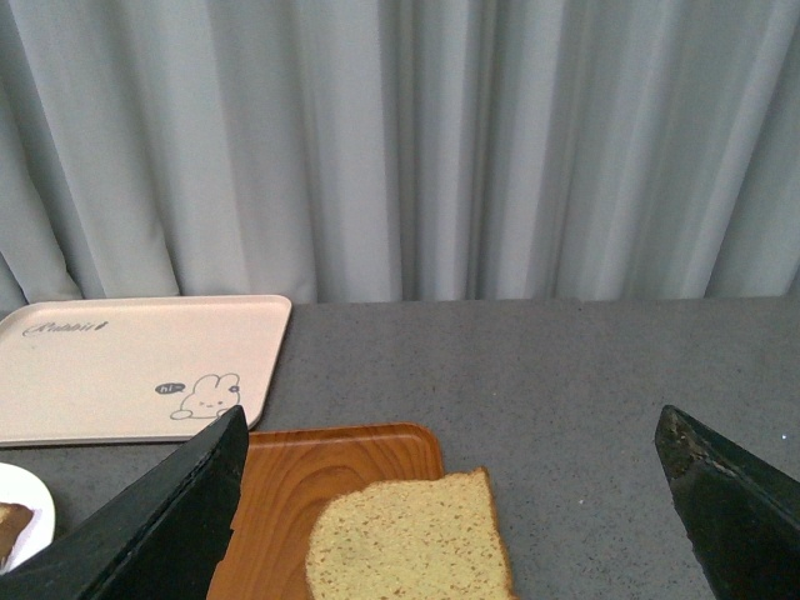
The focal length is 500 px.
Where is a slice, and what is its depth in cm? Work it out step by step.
Location: (411, 546)
Edge pixels: (311, 533), (499, 533)
Apparent size = 499 − 311 = 188 px
Actual size ≈ 14.0 cm
Distance from the camera = focal length × actual size / apparent size = 500 × 14.0 / 188 = 37.2 cm
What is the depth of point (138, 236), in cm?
64.6
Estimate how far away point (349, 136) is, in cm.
60.5
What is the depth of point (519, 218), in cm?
67.6
